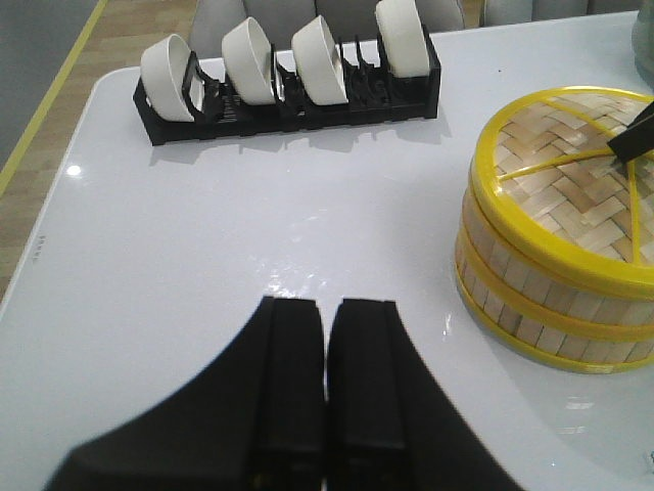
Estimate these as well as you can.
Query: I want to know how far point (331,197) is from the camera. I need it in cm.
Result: 61.2 centimetres
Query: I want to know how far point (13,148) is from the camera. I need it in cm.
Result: 201.0 centimetres
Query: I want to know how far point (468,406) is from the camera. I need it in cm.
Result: 43.1 centimetres
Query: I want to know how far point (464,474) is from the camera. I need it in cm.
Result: 6.7 centimetres
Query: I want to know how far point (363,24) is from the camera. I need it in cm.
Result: 93.8 centimetres
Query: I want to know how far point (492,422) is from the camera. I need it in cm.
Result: 42.0 centimetres
